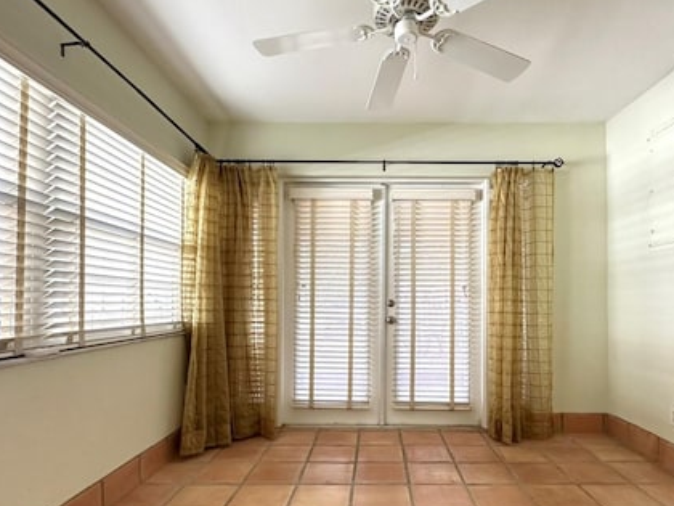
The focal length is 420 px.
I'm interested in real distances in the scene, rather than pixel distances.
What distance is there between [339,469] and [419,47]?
237cm

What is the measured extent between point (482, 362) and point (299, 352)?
4.63ft

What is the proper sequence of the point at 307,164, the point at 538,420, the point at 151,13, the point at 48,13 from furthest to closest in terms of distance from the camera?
the point at 307,164 → the point at 538,420 → the point at 151,13 → the point at 48,13

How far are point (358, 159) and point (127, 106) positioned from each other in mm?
1542

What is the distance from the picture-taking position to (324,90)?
110 inches

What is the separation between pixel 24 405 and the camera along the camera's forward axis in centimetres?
156

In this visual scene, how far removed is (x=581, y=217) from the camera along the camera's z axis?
304cm

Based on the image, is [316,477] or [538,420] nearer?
[316,477]

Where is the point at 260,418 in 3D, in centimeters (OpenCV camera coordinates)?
(-53, 120, 295)

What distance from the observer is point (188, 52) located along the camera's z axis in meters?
2.47

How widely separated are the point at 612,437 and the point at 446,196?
2.14 metres

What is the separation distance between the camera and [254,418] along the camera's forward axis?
2.95 metres

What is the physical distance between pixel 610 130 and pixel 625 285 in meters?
1.17

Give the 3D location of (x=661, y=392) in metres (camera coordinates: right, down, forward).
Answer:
(1.97, 0.85, 2.27)

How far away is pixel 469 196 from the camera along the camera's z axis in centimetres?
320

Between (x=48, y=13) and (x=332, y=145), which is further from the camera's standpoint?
(x=332, y=145)

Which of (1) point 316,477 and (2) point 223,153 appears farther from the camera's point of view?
(2) point 223,153

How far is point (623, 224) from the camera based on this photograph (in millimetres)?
2800

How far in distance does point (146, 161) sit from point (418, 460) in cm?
236

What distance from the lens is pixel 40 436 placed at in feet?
5.29

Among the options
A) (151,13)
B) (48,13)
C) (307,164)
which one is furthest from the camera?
(307,164)

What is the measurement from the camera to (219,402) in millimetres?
2780

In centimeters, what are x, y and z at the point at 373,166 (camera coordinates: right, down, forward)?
(30, -64, 324)
